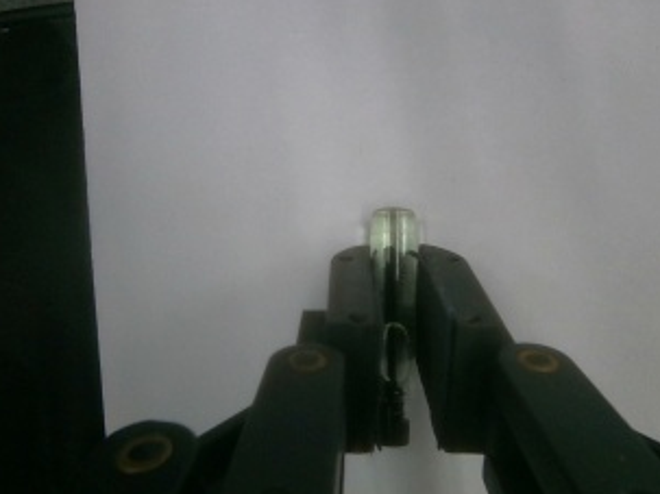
straight-line distance the surface at (602,170) to the surface at (595,270): 2.5 centimetres.
straight-line distance the surface at (534,360) to the surface at (456,268): 2.4 centimetres.
straight-line distance the surface at (72,368) to the surface at (445,492): 9.9 centimetres.
the surface at (456,62) distance from viewpoint: 11.9 centimetres.
distance camera to the surface at (456,268): 8.6 centimetres.
depth of the surface at (602,170): 11.3 centimetres.
